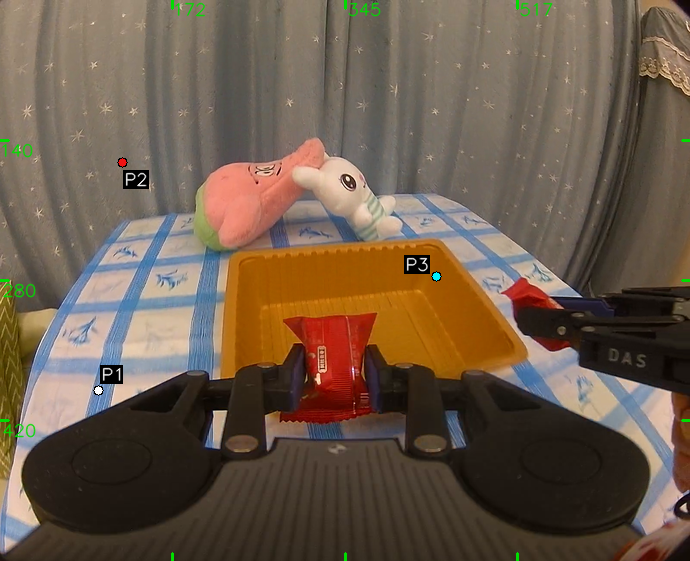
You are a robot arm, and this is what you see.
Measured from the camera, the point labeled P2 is 576 millimetres away.
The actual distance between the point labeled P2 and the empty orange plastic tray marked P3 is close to 683 millimetres.
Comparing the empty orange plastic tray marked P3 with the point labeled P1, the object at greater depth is the empty orange plastic tray marked P3.
